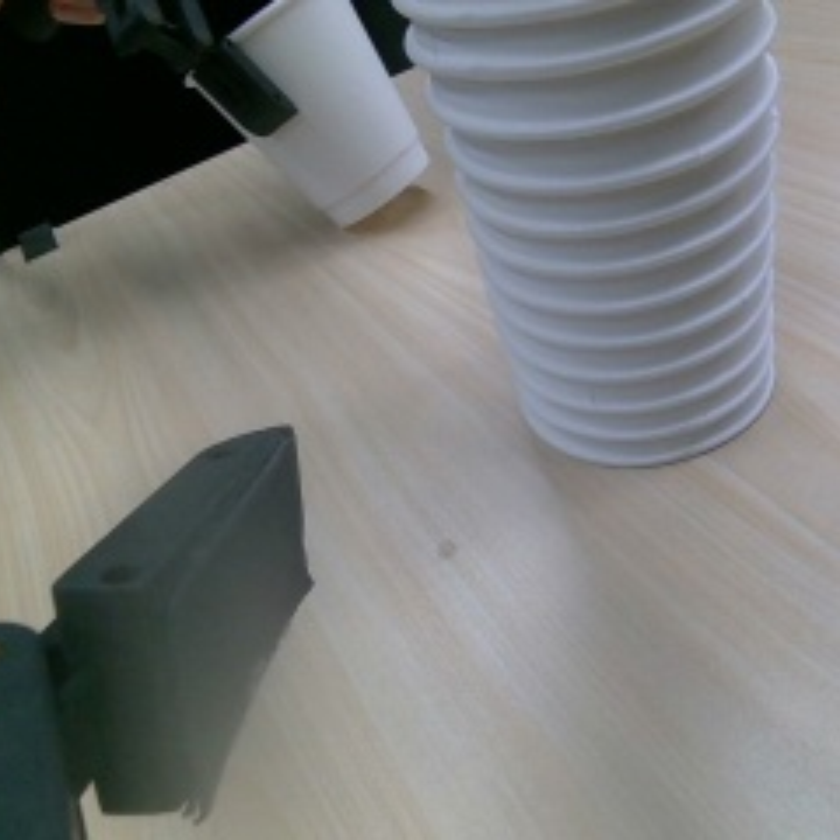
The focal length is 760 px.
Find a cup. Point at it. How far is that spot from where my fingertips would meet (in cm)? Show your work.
Where the fingertips would meet: pixel (583, 477), depth ≈ 11.2 cm
Cup: pixel (348, 148), depth ≈ 35.0 cm
Ahead = object depth - fingertip depth = 35.0 - 11.2 = 23.8 cm
Right of the fingertips ≈ -8.9 cm
Down from the fingertips ≈ -13.4 cm
Distance = √(ahead² + right² + down²) = √(23.8² + (-8.9)² + (-13.4)²) = 28.7 cm
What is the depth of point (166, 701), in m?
0.065
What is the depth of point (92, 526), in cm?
27.0
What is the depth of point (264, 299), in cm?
36.2
